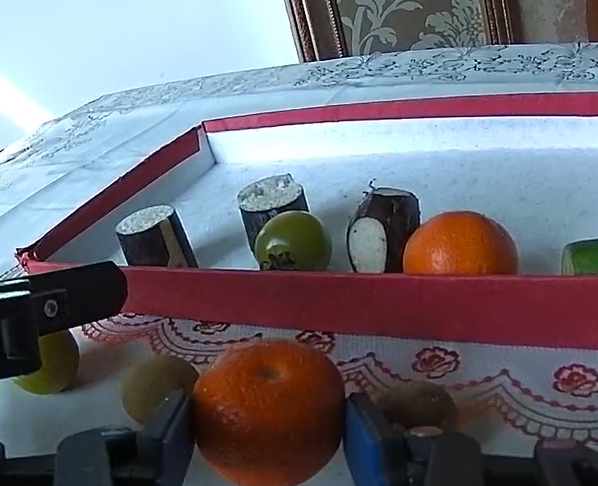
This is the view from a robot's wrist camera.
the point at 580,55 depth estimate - 53.2 cm
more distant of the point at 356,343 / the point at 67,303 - the point at 356,343
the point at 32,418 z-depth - 23.2 cm
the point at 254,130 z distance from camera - 42.7 cm
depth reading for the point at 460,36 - 104.0 cm
